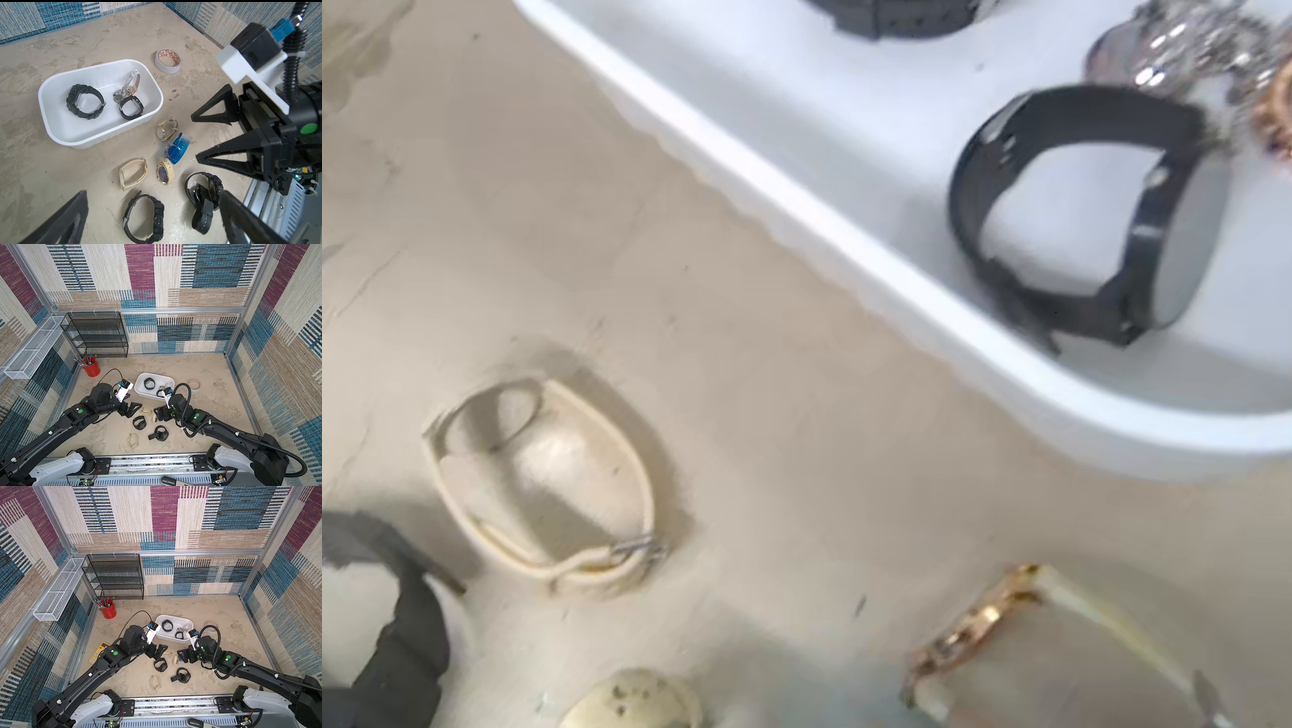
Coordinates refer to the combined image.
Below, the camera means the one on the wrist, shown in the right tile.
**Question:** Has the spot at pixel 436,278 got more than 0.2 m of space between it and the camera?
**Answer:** Yep

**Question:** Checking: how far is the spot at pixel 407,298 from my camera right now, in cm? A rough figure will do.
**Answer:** 28

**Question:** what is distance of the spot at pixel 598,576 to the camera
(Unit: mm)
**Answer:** 220

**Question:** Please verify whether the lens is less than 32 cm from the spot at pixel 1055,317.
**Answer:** Yep

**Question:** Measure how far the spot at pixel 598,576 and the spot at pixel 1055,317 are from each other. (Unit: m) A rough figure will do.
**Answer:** 0.13

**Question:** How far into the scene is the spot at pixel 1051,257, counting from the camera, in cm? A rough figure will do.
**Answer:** 26

